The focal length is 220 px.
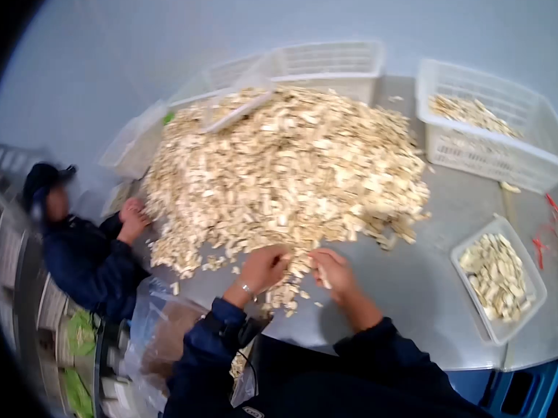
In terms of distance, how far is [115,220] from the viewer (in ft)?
2.960

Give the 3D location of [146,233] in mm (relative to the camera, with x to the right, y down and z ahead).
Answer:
(-585, 107, 847)

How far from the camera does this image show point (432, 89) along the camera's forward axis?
577 millimetres

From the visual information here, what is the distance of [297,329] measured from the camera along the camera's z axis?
1.393 ft

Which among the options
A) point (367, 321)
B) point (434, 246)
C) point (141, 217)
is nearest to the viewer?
point (367, 321)

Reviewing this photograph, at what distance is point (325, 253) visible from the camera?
0.433 metres

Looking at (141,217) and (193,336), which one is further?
(141,217)

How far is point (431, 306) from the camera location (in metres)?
0.342

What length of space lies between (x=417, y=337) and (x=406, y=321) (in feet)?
0.152

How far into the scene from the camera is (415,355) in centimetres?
26.6

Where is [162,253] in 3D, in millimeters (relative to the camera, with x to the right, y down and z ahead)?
(-409, 153, 686)

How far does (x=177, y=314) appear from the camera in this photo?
73.2 cm

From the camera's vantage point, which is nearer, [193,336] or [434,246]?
[193,336]

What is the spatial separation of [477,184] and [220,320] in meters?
0.717

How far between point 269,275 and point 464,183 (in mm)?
560

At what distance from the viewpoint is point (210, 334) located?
1.131 ft

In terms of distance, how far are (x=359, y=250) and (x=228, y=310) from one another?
1.012ft

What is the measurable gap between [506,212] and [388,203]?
0.392 metres

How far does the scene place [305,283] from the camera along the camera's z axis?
0.478 m

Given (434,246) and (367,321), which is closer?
(367,321)

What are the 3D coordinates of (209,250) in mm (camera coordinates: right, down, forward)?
(-207, 120, 623)

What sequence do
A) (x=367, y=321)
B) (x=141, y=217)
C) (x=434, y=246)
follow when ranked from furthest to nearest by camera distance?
(x=141, y=217)
(x=434, y=246)
(x=367, y=321)

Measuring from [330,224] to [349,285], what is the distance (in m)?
0.184
